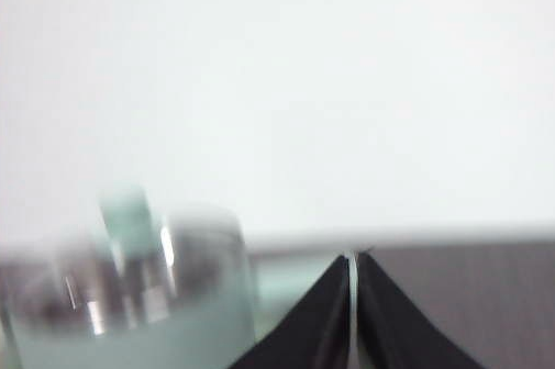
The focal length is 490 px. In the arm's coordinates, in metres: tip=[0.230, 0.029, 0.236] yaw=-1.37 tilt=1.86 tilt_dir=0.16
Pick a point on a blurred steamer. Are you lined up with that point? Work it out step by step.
Blurred steamer: at (128, 324)
Spot straight below the gripper: below the image
Error right in the image ≈ -0.141 m
Error up in the image ≈ 0.166 m
Image right, in the arm's axes = (cos(yaw), sin(yaw)) = (cos(-1.37), sin(-1.37)) = (0.199, -0.980)
Image up, in the arm's axes = (-sin(yaw), cos(yaw)) = (0.980, 0.199)
Move = error right × image right + error up × image up = -0.141 × (0.199, -0.980) + 0.166 × (0.980, 0.199) = (0.135, 0.171) m
Target = tip + move = (0.230, 0.029) + (0.135, 0.171) = (0.365, 0.200) m
Length of the move = √(0.135² + 0.171²) = 0.218 m
Lined up (within 0.02 m)? 0.218 ≥ 0.02, so no
